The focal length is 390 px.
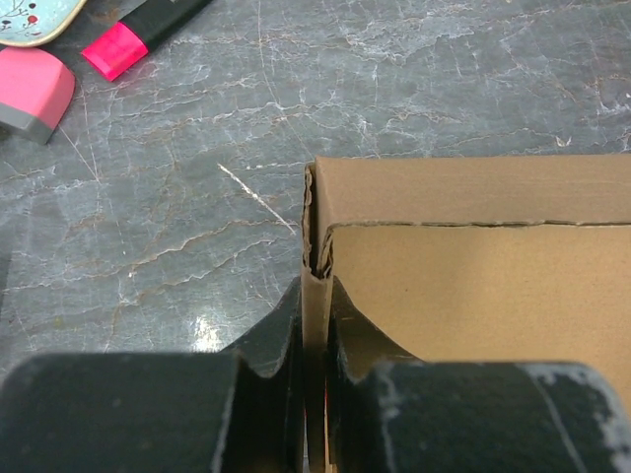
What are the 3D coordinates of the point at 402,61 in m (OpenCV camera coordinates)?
(0.059, -0.127, 0.277)

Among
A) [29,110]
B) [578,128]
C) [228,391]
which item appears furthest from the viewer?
[578,128]

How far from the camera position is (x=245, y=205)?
24.6 cm

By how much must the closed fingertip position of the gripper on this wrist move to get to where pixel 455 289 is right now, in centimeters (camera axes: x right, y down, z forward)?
(5.6, 0.3, 0.9)

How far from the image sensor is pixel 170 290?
0.760ft

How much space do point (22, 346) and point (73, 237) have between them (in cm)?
6.7

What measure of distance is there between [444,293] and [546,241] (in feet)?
0.160

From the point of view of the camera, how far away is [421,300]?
15.7cm

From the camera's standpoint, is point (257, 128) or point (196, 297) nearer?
point (196, 297)

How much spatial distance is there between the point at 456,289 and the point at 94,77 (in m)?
0.263

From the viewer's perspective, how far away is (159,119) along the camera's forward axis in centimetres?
25.3

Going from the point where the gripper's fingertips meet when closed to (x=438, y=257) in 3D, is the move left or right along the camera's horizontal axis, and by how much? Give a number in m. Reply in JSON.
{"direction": "right", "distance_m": 0.049}

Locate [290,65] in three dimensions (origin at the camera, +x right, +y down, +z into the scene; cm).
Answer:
(-2.2, -12.1, 26.9)

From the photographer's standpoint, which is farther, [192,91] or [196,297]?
[192,91]

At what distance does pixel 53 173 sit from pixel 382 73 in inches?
8.95

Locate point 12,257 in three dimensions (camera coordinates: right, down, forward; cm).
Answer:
(-18.4, 1.2, 22.8)

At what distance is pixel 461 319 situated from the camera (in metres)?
0.159

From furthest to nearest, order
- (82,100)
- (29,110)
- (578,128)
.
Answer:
1. (578,128)
2. (82,100)
3. (29,110)

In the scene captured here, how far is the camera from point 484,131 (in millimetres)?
271

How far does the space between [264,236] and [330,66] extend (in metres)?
0.131

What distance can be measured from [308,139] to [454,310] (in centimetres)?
15.3

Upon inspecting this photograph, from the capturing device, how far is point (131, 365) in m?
0.035

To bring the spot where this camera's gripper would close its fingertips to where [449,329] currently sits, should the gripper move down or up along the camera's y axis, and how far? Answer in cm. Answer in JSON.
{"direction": "down", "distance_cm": 1.9}

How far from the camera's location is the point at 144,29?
250 millimetres

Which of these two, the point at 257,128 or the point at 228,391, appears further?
the point at 257,128

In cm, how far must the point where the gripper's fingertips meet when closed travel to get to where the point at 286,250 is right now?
9.6

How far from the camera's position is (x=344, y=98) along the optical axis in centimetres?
26.8
